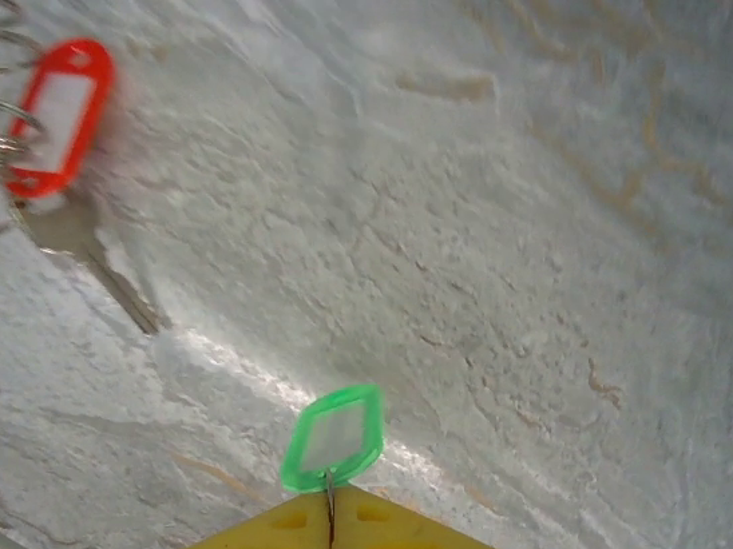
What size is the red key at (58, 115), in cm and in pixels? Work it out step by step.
Actual size: about 4.8 cm
Edges: (25, 201), (90, 38)
Apparent size = sqrt((90 - 25)^2 + (201 - 38)^2) = 175 px
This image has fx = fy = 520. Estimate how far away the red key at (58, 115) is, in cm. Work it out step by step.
Depth = focal length * actual size / apparent size = 520 * 4.8 / 175 = 14.3 cm
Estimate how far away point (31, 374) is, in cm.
16.9
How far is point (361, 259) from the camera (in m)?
0.144
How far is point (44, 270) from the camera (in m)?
0.160
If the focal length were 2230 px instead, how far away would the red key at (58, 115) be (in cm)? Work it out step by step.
Depth = focal length * actual size / apparent size = 2230 * 4.8 / 175 = 61.2 cm
